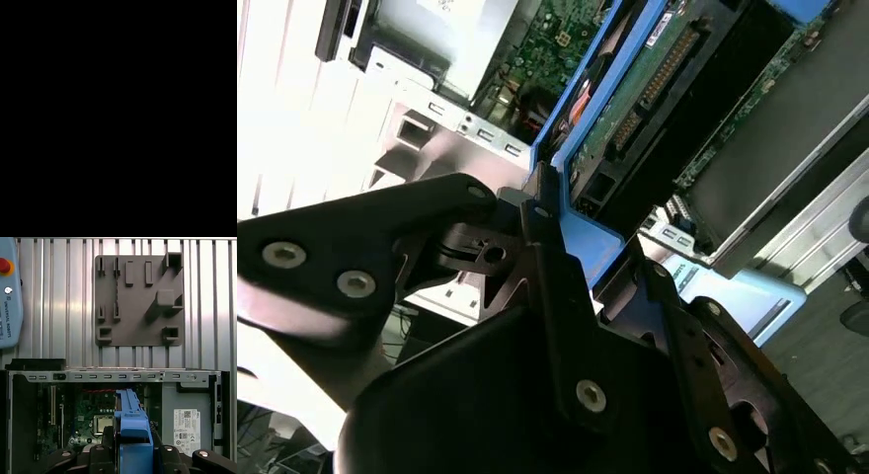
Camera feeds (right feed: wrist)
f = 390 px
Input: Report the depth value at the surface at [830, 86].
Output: About 12.4 in.
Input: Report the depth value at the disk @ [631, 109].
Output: About 4.8 in.
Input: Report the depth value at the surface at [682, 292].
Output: About 20.6 in.
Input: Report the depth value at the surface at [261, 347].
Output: About 2.5 in.
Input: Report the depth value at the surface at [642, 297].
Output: About 4.6 in.
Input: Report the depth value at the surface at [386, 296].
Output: About 2.7 in.
